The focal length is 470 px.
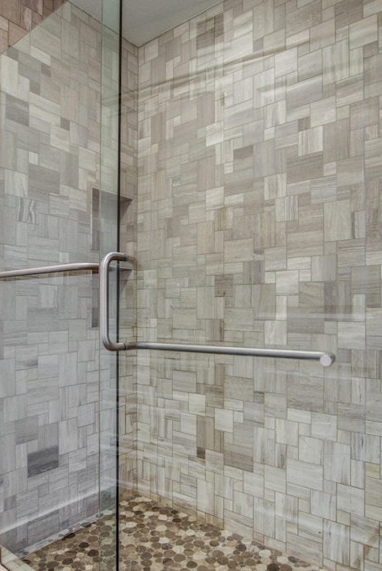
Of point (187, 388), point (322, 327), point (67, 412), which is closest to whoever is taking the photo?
point (322, 327)

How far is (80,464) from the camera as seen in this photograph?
5.12 feet

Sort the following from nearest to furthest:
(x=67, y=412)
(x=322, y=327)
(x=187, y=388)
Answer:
(x=322, y=327), (x=187, y=388), (x=67, y=412)

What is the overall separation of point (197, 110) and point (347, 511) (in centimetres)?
91

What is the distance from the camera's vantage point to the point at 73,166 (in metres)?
1.54

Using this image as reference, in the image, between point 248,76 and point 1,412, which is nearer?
point 248,76

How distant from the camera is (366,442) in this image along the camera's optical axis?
36.7 inches

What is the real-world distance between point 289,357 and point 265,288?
0.50 ft

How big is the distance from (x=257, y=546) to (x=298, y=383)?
0.36 metres

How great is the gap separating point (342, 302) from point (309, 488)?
38 cm

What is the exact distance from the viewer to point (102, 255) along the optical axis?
122 cm

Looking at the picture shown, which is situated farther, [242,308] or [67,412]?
[67,412]

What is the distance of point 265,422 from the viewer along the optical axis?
3.38ft

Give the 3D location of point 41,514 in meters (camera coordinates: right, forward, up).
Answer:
(-0.51, 1.62, -0.77)

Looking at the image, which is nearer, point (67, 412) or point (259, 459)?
point (259, 459)

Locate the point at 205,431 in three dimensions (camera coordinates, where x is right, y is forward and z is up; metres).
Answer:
(0.03, 1.11, -0.33)

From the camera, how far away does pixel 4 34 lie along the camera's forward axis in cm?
184

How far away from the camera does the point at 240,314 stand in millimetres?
1057

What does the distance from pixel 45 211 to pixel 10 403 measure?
28.1 inches

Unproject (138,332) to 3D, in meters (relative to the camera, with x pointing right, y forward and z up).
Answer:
(-0.13, 1.19, -0.12)

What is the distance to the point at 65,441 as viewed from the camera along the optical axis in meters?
1.58

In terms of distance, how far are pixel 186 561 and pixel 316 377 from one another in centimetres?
52

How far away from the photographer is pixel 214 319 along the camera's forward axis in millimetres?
1091
